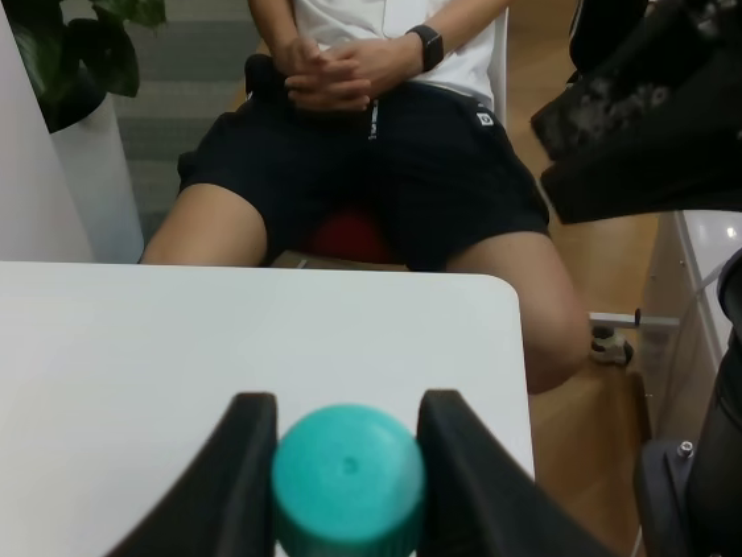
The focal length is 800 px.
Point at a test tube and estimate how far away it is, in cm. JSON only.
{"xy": [346, 482], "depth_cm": 10.4}
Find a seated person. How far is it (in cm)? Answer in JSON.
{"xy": [372, 131], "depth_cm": 109.4}
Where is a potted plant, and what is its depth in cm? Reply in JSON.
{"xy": [70, 25], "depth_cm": 144.5}
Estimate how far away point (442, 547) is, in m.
0.103
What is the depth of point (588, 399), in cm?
154.6
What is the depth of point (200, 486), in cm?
9.3
